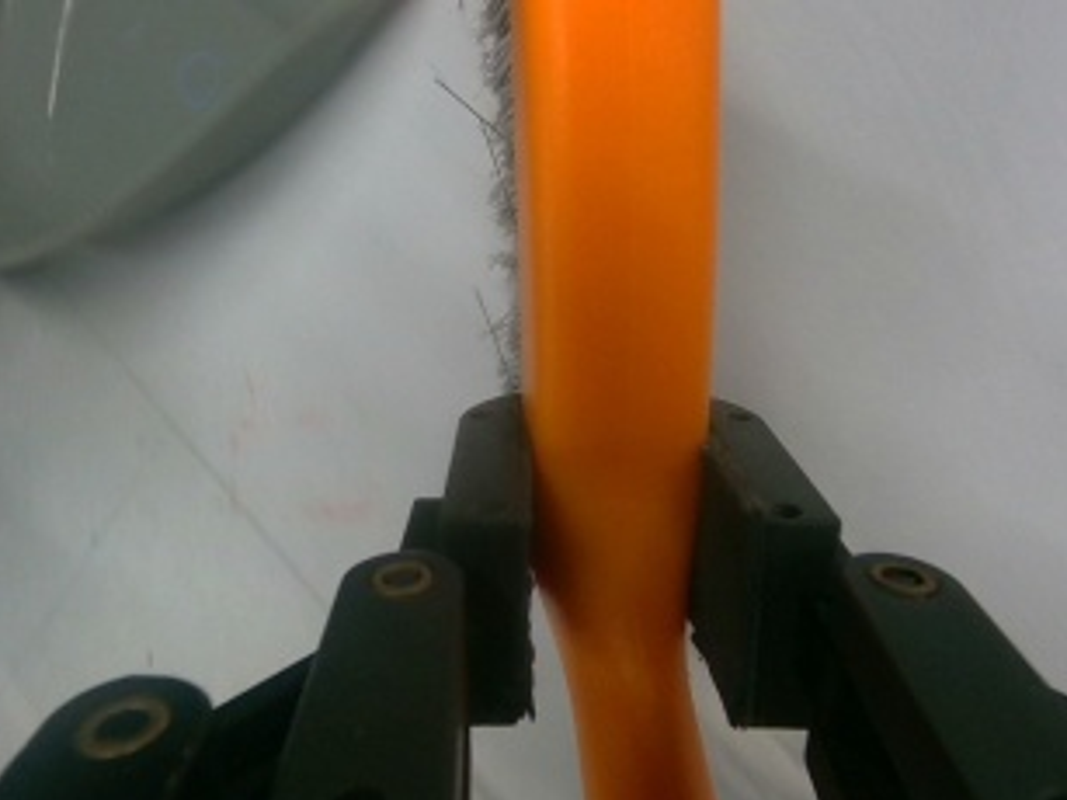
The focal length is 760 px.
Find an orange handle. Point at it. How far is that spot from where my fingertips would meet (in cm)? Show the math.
Where the fingertips would meet: at (596, 475), depth ≈ 11.2 cm
Orange handle: at (616, 57), depth ≈ 8.3 cm
Forward = object depth - fingertip depth = 8.3 - 11.2 = -2.9 cm
Right of the fingertips ≈ 0.0 cm
Down from the fingertips ≈ -4.8 cm
Total distance = √(forward² + right² + down²) = √((-2.9)² + 0.0² + (-4.8)²) = 5.6 cm
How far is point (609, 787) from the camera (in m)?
0.100
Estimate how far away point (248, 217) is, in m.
0.196
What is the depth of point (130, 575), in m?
0.202
